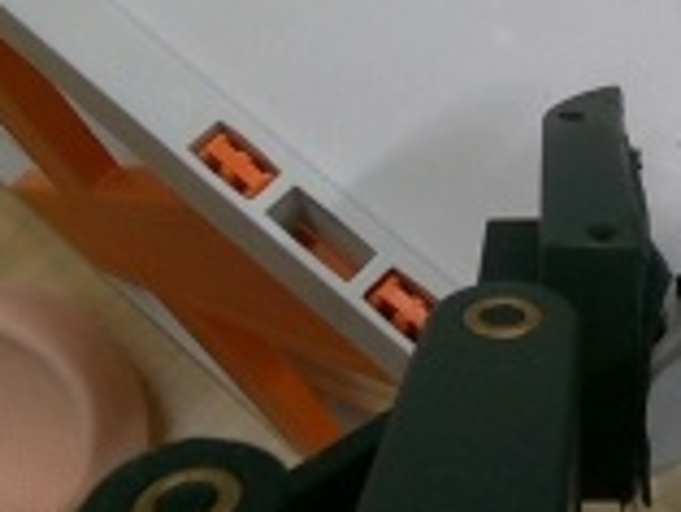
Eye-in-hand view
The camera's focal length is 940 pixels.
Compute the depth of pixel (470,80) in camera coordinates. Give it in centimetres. about 10.1cm
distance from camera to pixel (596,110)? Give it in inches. about 3.7in
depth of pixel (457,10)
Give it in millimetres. about 106mm
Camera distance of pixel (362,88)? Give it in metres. about 0.101m
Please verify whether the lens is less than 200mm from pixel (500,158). yes
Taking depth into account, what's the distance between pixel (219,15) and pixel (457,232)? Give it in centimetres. about 3.5cm
